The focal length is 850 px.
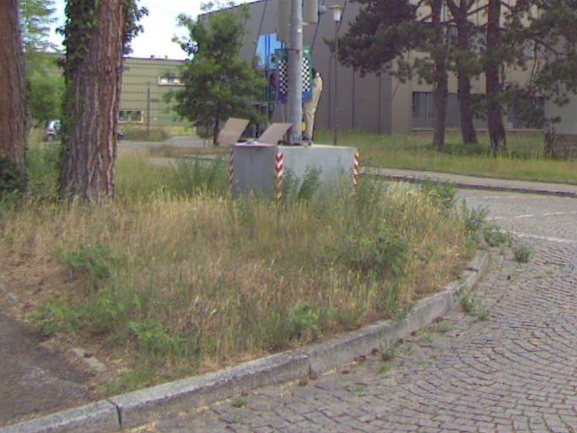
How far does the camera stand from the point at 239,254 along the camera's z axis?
823 cm

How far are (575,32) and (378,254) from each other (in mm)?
27688

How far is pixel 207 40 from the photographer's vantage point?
132ft

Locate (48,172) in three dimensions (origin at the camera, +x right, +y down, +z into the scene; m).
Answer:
(-3.55, -0.65, 12.86)

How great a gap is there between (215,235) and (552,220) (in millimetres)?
6206

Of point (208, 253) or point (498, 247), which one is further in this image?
point (498, 247)

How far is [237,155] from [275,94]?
3.51 ft

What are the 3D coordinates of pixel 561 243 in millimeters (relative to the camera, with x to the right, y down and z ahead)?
(3374, 325, 10405)

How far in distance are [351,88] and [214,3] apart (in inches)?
536

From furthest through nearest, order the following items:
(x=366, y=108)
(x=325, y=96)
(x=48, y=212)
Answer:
(x=325, y=96) > (x=366, y=108) > (x=48, y=212)

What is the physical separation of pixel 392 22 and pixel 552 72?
6277 millimetres

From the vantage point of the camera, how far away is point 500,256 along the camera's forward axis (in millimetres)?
9334

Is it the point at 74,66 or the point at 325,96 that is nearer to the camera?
the point at 74,66

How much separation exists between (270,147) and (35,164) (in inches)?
163

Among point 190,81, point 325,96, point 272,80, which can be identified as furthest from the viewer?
point 325,96

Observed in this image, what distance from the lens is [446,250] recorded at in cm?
863

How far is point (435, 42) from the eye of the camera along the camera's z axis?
3082cm

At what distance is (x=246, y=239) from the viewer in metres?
8.85

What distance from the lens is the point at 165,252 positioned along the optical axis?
7.87 meters

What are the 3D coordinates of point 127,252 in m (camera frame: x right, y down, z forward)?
(-1.42, 0.29, 7.70)

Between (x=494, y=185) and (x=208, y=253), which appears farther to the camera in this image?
(x=494, y=185)

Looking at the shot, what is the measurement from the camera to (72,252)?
727 cm

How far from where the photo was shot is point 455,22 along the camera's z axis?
39.1m
